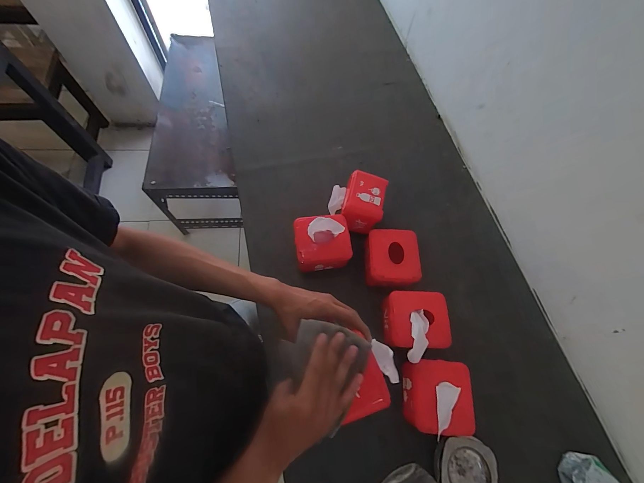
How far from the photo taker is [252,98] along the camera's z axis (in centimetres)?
87.9

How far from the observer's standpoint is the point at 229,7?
41.68 inches

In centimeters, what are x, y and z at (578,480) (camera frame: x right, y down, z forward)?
(50.3, 46.8, 54.8)

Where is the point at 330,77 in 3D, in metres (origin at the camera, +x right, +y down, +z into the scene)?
(0.029, -0.565, 0.962)

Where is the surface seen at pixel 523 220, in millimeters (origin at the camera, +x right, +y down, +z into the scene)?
(546, -57, 757)

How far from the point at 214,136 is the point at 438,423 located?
1.302 metres

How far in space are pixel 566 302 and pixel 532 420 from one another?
0.275 metres

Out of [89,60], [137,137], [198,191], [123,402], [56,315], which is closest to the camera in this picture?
[56,315]

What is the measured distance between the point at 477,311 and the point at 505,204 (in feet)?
1.059

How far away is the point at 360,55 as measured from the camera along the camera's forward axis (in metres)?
0.993

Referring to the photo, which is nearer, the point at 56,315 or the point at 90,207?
the point at 56,315

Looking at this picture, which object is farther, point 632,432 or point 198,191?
point 198,191

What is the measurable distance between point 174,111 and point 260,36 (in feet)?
1.908

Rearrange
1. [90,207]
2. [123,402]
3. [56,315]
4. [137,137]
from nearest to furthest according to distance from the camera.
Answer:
1. [56,315]
2. [123,402]
3. [90,207]
4. [137,137]

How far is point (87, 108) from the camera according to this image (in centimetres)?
163.9

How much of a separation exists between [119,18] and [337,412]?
197.2 cm

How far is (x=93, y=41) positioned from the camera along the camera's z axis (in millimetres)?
1349

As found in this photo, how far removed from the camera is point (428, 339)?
0.579 m

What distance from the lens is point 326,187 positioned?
77.9 centimetres

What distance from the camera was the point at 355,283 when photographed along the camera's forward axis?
70.7 centimetres

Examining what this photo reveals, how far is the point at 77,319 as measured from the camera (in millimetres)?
205

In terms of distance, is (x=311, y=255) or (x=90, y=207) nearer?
(x=90, y=207)

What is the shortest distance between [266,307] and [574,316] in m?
0.696
